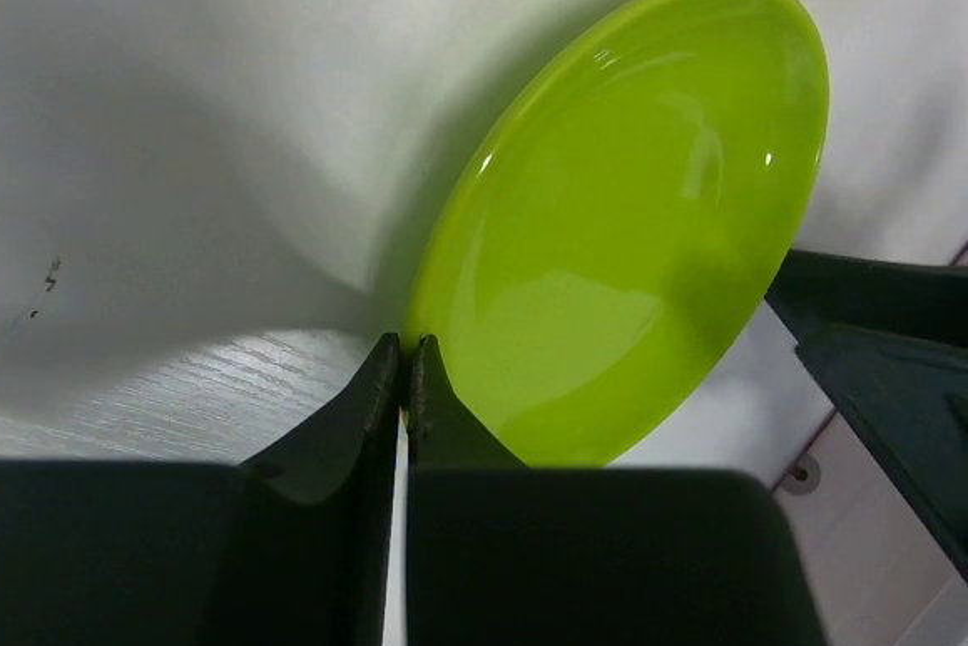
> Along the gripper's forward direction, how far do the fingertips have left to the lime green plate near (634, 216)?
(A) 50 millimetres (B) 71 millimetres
A
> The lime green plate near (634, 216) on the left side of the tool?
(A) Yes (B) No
B
